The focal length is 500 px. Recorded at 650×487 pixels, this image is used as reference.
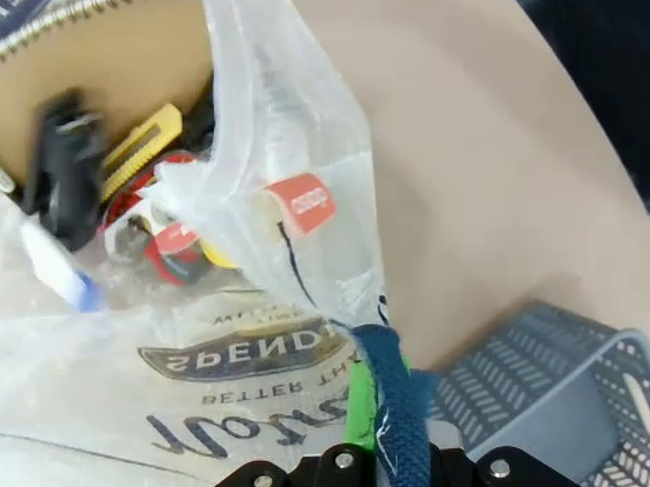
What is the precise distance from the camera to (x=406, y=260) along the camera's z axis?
1.256 ft

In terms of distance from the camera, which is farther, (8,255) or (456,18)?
(456,18)

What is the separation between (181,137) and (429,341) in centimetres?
24.6

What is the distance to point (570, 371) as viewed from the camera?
0.872 feet

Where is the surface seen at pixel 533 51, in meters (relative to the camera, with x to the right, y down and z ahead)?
(0.171, -0.161, 0.369)

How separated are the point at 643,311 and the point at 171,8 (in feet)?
1.507

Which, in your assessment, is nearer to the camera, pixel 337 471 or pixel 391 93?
pixel 337 471

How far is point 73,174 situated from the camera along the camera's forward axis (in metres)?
0.283

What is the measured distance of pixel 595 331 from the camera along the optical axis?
287mm

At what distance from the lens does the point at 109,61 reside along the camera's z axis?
0.262 metres

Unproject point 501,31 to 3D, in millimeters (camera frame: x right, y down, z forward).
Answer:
(142, -175, 365)

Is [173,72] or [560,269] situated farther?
[560,269]

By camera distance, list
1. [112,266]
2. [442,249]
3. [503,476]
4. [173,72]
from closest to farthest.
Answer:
[503,476], [173,72], [112,266], [442,249]

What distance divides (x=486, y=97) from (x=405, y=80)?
0.220 feet

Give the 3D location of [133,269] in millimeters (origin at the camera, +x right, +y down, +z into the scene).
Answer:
(-139, 18, 343)

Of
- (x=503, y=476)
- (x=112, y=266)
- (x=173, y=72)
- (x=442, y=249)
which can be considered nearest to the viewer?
(x=503, y=476)

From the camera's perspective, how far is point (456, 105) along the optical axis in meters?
0.370

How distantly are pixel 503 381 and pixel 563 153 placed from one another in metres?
0.197

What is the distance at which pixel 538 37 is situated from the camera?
36.8cm

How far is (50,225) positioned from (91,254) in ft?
0.137

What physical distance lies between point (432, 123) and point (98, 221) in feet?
0.840

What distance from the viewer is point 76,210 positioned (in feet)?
0.989

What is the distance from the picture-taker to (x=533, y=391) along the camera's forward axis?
10.98 inches
